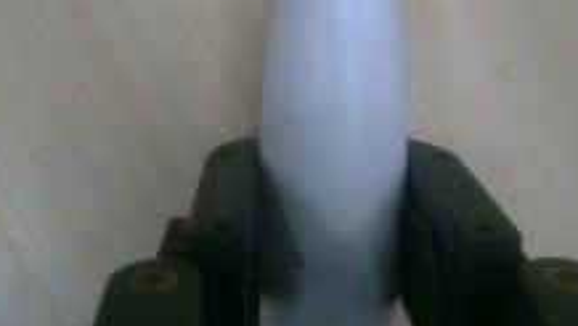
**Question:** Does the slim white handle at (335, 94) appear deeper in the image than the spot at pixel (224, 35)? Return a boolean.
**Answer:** False

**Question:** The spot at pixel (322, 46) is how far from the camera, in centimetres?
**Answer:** Approximately 7.9 centimetres.

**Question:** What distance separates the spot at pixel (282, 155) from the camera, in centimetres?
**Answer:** 8.2 centimetres, roughly.

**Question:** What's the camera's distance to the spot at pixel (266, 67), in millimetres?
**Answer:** The camera is 86 millimetres from the spot at pixel (266, 67).

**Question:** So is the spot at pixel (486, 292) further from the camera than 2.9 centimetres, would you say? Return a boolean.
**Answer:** True

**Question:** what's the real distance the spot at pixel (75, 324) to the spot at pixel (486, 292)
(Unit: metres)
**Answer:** Just about 0.086 metres.

